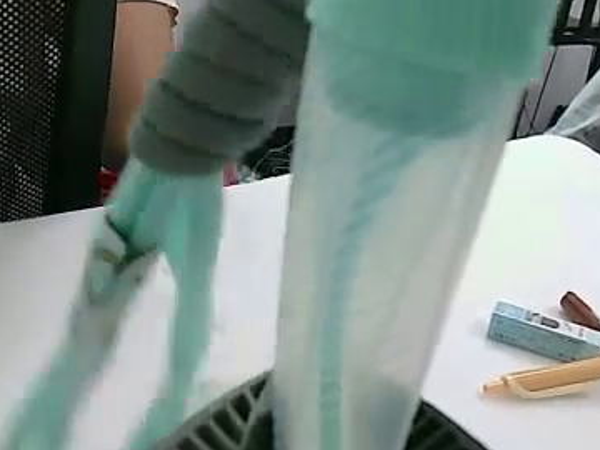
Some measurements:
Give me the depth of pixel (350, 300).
9.5 cm

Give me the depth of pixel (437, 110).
8.3 cm

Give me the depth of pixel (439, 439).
11.1 cm

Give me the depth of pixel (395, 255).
9.2 cm

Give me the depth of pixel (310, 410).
10.4 cm

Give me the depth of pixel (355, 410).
10.2 cm

